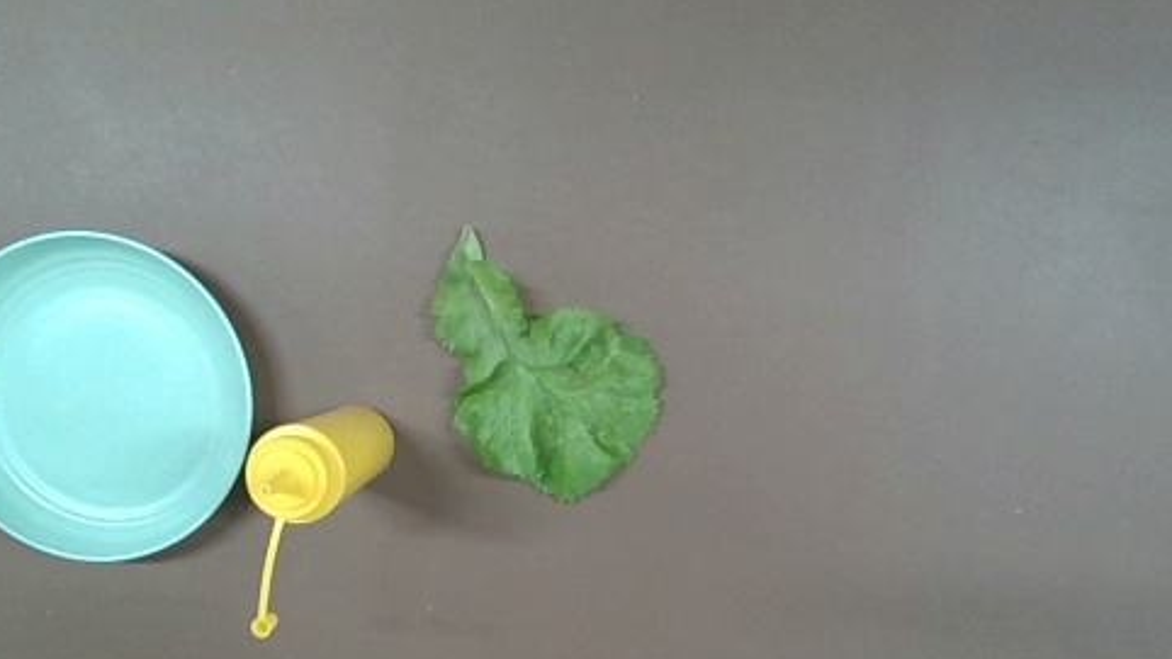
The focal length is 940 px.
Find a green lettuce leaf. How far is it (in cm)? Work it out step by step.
Position in the image: (560, 395)
Opposite edges: (436, 319), (636, 448)
Span in the image = √((636 - 436)² + (448 - 319)²) = 238 px
Actual span ≈ 14.3 cm
Depth = focal length × actual span / span in the image = 940 × 14.3 / 238 = 56.5 cm
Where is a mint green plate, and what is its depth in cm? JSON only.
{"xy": [91, 404], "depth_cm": 57.9}
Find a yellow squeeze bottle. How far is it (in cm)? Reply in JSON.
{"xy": [305, 465], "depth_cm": 43.3}
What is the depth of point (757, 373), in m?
0.570
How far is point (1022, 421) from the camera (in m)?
0.569
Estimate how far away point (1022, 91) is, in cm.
54.0
